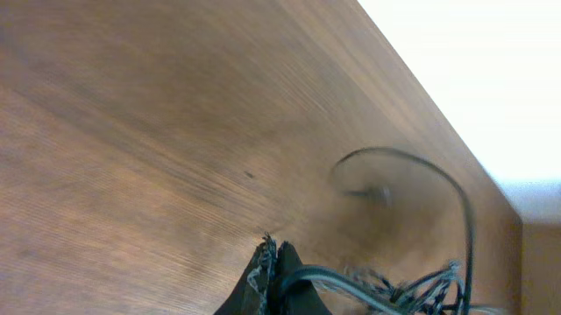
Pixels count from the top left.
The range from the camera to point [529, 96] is 55.0 centimeters.
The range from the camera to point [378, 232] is 45.4 centimeters.
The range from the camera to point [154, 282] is 25.0 centimeters.
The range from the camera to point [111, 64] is 24.8 centimeters.
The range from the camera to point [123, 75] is 25.3 centimeters.
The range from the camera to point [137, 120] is 25.6 centimeters.
